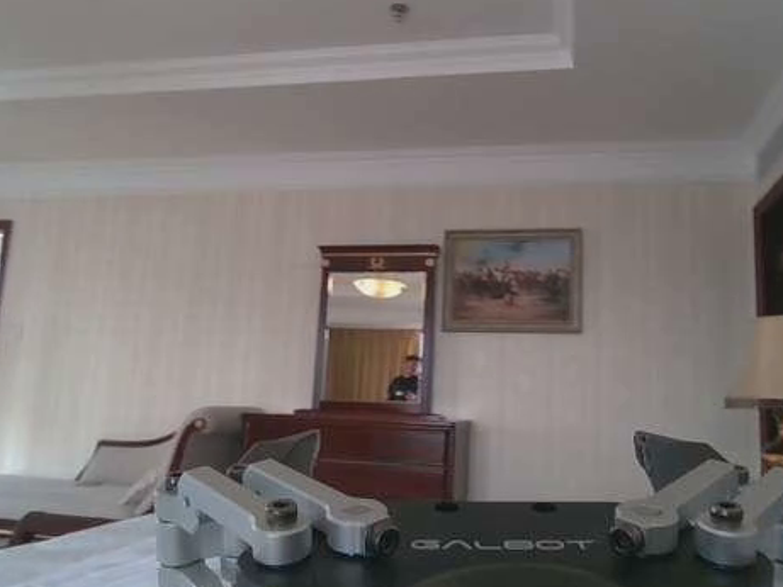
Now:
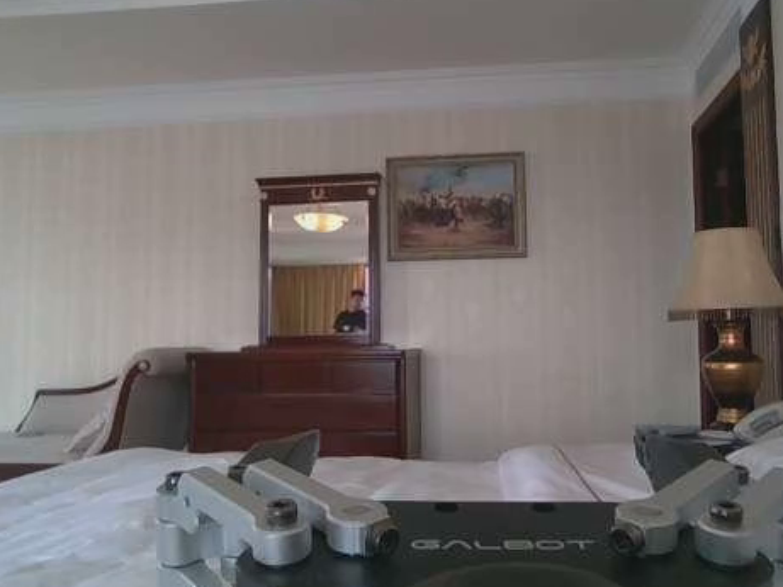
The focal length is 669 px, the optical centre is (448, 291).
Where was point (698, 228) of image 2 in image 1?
[760, 313]
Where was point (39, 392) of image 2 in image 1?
[101, 443]
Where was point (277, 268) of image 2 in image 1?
[336, 331]
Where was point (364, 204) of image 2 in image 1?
[421, 274]
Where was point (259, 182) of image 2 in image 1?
[321, 249]
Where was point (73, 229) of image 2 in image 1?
[146, 288]
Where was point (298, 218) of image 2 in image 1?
[357, 283]
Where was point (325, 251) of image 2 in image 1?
[382, 317]
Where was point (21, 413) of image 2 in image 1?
[82, 462]
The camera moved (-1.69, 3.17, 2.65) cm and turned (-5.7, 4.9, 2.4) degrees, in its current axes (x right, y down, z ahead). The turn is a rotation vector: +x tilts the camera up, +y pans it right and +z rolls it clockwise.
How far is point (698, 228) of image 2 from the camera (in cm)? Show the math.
In image 1: (760, 313)
Lens distortion: small
Corrected for the turn = (760, 313) rotated by (5.7, -4.9, -2.4) degrees = (693, 235)
Parallax in y = 235 − 228 = 7 px, too small to triangulate
Estimated depth ≈ 360.2 cm
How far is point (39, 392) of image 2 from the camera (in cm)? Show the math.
In image 1: (101, 443)
Lens distortion: small
Corrected for the turn = (101, 443) rotated by (5.7, -4.9, -2.4) degrees = (38, 396)
Parallax in y = 396 − 392 = 4 px, too small to triangulate
Estimated depth ≈ 393.6 cm
